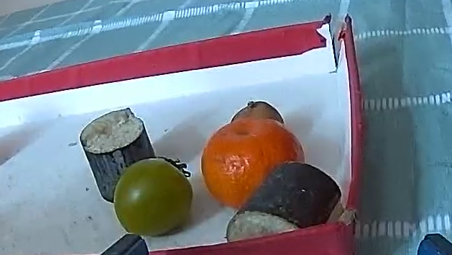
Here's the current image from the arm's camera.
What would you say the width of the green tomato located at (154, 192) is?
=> 34 millimeters
